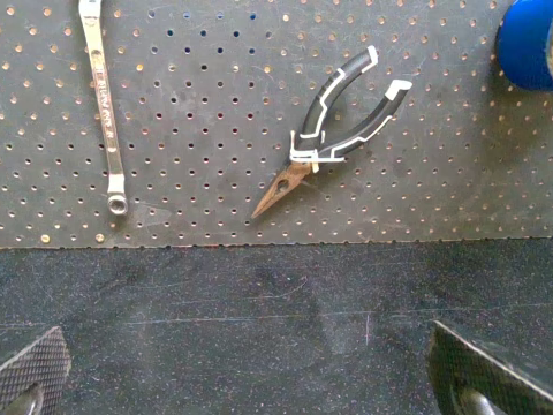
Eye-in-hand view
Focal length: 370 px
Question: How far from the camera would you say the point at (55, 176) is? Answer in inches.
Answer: 12.4 in

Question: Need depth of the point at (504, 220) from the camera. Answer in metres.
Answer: 0.417 m

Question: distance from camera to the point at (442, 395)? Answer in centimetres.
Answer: 8.9 cm

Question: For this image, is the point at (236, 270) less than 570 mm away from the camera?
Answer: yes

